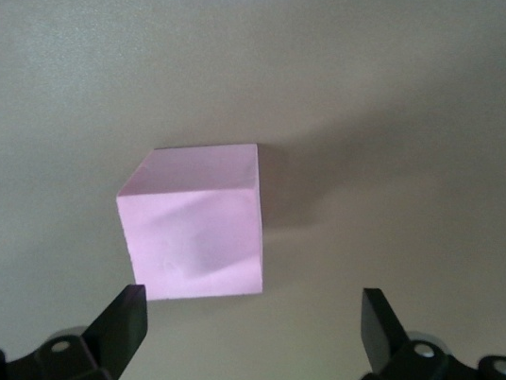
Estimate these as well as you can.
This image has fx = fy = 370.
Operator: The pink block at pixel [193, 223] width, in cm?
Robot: Approx. 6.2 centimetres.
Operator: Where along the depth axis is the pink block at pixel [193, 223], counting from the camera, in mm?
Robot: Approx. 163 millimetres.
